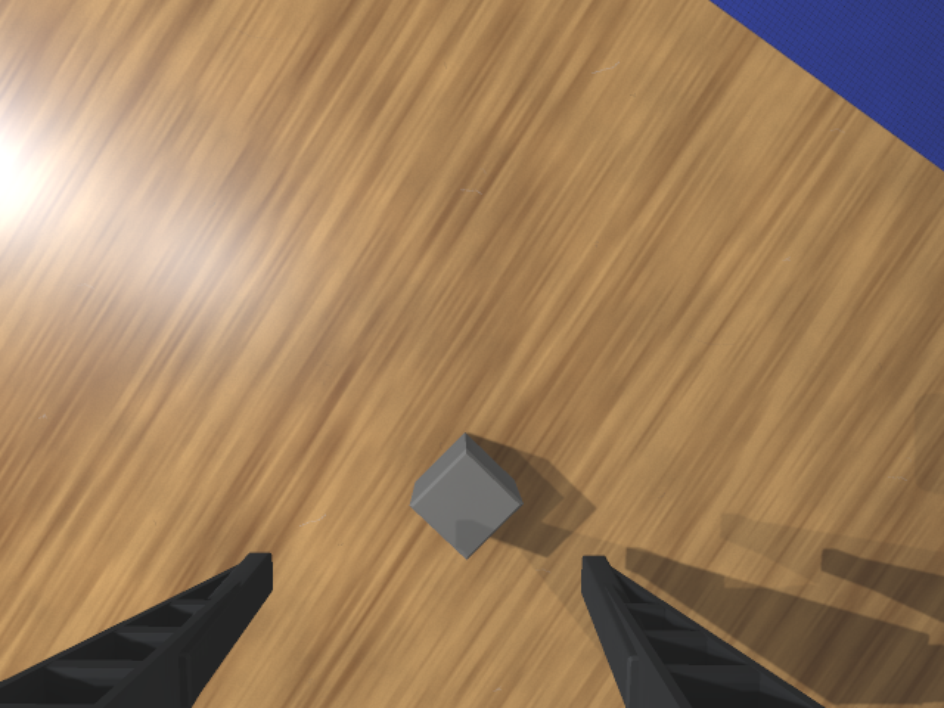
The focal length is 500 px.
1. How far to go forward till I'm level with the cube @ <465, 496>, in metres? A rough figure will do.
0.07 metres.
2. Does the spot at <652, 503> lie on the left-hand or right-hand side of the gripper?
Right.
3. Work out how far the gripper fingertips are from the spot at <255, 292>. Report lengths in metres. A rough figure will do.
0.15 metres.
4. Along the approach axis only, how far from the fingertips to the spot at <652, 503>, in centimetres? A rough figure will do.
11 centimetres.
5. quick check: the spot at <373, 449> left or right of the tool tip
Left.
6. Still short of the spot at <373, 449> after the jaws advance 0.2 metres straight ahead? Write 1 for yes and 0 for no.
0
